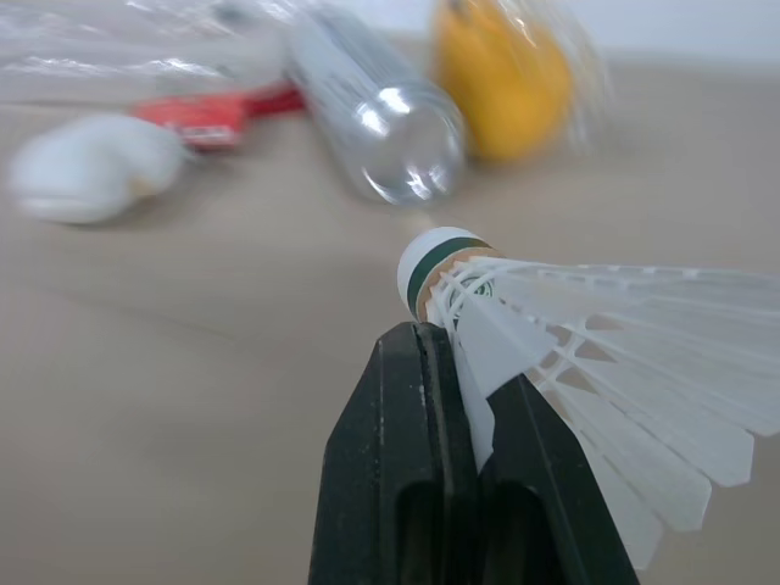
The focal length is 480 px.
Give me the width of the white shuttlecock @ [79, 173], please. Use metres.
~0.046m

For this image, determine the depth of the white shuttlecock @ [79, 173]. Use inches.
~8.1in

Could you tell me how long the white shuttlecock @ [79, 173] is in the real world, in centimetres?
~7.5cm

